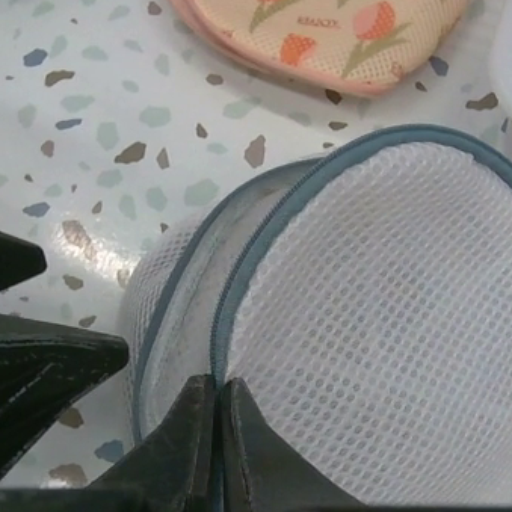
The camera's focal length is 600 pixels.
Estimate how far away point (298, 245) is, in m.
0.15
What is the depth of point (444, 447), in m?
0.18
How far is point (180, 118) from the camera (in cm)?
35.6
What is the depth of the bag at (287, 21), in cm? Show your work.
Actual size ≈ 15.2 cm
Edges: (185, 21), (456, 21)
Apparent size = 456 - 185 = 271 px
Depth = focal length · actual size / apparent size = 600 · 15.2 / 271 = 33.7 cm
